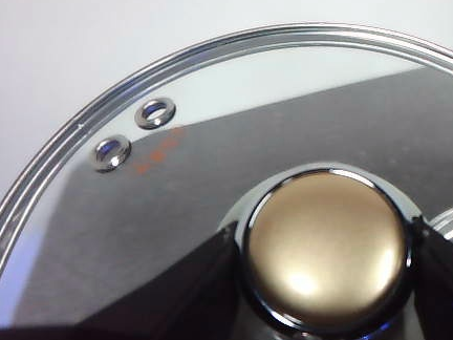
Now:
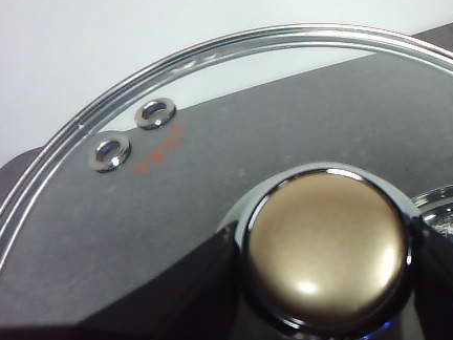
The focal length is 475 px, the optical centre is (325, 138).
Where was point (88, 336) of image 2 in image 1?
on the gripper
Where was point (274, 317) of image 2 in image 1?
moved
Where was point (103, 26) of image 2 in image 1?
[174, 33]
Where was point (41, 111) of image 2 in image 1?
hidden
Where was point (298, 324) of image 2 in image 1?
moved
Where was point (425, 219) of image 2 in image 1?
out of view
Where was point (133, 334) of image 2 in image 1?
on the gripper
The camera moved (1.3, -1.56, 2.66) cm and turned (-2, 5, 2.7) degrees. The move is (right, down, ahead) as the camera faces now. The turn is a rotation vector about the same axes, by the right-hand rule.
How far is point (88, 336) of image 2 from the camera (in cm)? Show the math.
Match in image 1: it moves with the camera, so can't triangulate
Depth by eye ~ 6.1 cm
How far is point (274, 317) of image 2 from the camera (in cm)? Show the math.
Match in image 1: it moved, so can't triangulate
Depth by eye ~ 10.3 cm
